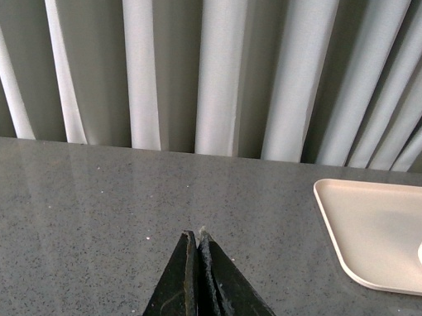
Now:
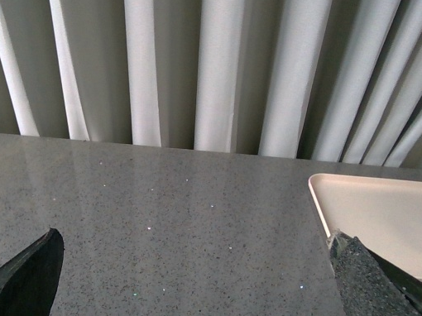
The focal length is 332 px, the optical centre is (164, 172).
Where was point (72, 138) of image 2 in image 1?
[69, 141]
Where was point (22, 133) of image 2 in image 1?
[18, 136]
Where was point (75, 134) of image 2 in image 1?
[73, 137]
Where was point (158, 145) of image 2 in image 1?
[158, 148]
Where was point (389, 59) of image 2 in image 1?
[398, 61]
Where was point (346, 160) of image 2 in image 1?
[352, 165]
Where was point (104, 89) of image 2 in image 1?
[102, 91]
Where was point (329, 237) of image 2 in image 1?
[336, 248]
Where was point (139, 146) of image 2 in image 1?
[138, 149]
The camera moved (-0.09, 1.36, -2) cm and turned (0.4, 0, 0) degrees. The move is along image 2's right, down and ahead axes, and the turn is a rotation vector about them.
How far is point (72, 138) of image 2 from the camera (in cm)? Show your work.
Same point in image 1: (69, 141)
Lens distortion: small
Corrected for the turn = (69, 141) rotated by (-0.4, 0, 0) degrees = (69, 143)
Parallax in y = 143 − 138 = 5 px, too small to triangulate
Estimated depth ≈ 71.3 cm
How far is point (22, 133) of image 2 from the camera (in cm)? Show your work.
Same point in image 1: (18, 136)
Lens distortion: small
Corrected for the turn = (18, 136) rotated by (-0.4, 0, 0) degrees = (18, 138)
Parallax in y = 138 − 133 = 5 px, too small to triangulate
Estimated depth ≈ 73.2 cm
